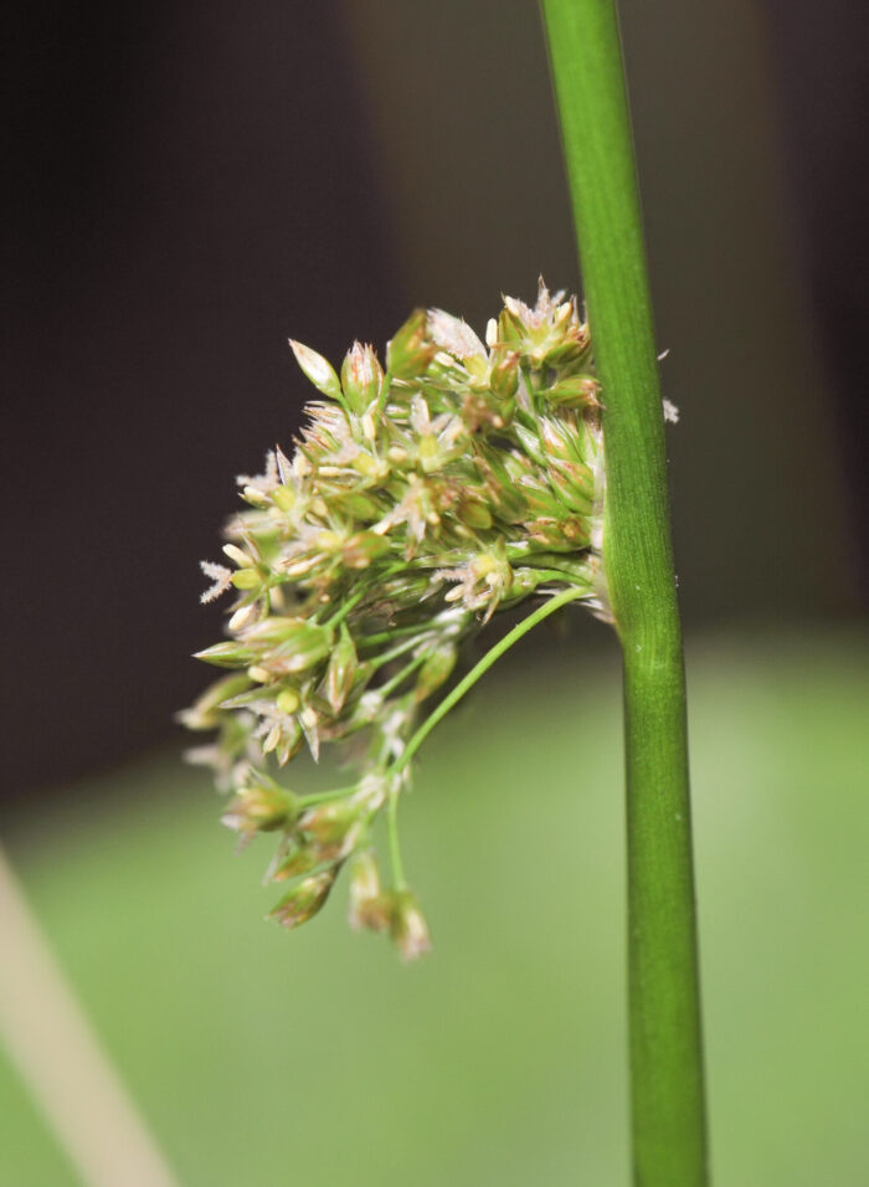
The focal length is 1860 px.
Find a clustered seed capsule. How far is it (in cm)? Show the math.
Location: (395, 574)
Endpoints: (276, 916), (544, 286)
Size in the image = sqrt((544 - 276)^2 + (916 - 286)^2) = 685 px
Physical size ≈ 2.5 cm
Distance from the camera = focal length * physical size / size in the image = 1860 * 2.5 / 685 = 6.8 cm
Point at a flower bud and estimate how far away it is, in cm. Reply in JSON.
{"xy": [288, 643], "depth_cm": 6.7}
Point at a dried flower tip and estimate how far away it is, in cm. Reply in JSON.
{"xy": [366, 894], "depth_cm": 6.9}
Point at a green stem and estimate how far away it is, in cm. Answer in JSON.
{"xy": [482, 671], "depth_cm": 6.5}
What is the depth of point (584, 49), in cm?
5.6
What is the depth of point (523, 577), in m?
0.067
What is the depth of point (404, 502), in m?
0.065
